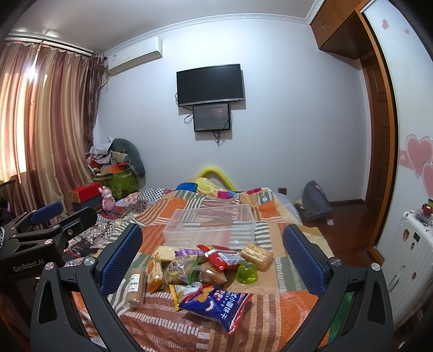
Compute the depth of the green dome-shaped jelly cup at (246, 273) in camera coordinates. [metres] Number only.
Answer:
0.31
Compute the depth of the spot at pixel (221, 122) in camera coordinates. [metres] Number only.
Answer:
1.65
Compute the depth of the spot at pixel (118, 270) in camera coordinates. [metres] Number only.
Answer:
0.07
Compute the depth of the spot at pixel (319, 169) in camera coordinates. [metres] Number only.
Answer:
1.65
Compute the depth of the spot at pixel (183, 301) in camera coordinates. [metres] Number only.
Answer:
0.23
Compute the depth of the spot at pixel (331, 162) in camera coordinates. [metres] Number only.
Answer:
1.60
